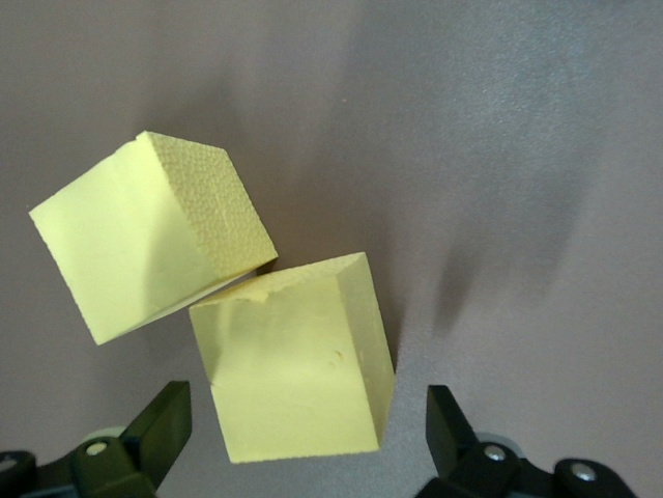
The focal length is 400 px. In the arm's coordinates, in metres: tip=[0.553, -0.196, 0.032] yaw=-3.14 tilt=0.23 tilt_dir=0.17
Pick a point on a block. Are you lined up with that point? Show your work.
Block: at (157, 227)
Going straight down, the gripper lands at: (309, 405)
Offset right in the picture: about -0.049 m
Offset up in the picture: about 0.074 m
Picture right, in the arm's axes = (cos(yaw), sin(yaw)) = (cos(-3.14), sin(-3.14)) = (-1.000, -0.002)
Picture up, in the arm's axes = (-sin(yaw), cos(yaw)) = (0.002, -1.000)
Move = offset right * picture right + offset up * picture up = -0.049 * (-1.000, -0.002) + 0.074 * (0.002, -1.000) = (0.049, -0.074) m
Goal = tip + move = (0.553, -0.196) + (0.049, -0.074) = (0.602, -0.270) m
Distance to move = sqrt(0.049^2 + (-0.074)^2) = 0.089 m
Lined up (within 0.02 m)? 0.089 >= 0.02, so no
